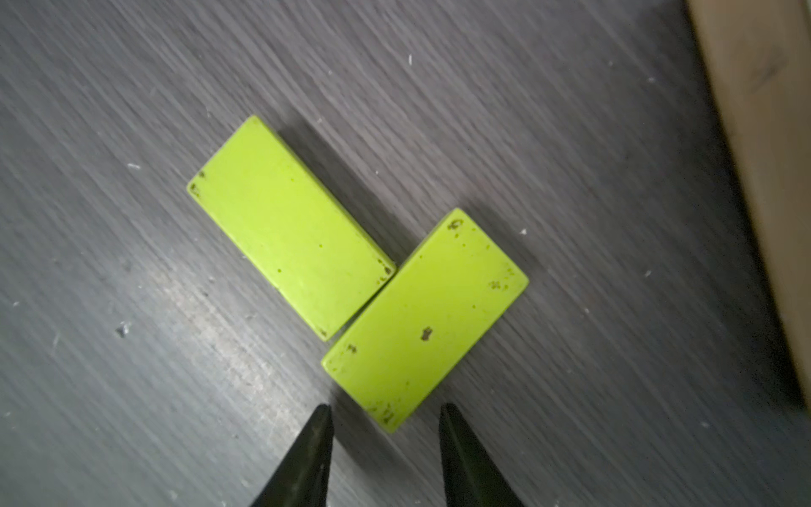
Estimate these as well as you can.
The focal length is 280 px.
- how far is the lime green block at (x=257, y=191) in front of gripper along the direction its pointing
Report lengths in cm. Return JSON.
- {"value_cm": 1.8}
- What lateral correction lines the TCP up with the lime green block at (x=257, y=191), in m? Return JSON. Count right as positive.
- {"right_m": -0.040}
